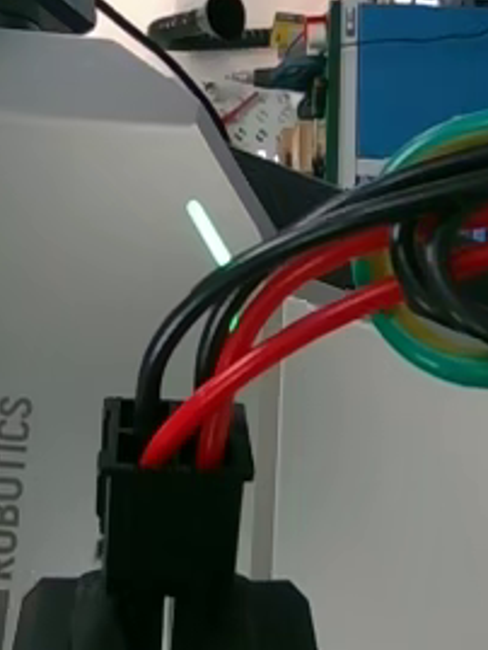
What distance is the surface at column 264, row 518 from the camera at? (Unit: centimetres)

24.6 cm

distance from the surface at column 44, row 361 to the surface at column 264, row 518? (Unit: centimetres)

6.9 cm

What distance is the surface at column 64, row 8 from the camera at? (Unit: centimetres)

31.9 cm

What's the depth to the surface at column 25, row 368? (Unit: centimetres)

21.6 cm

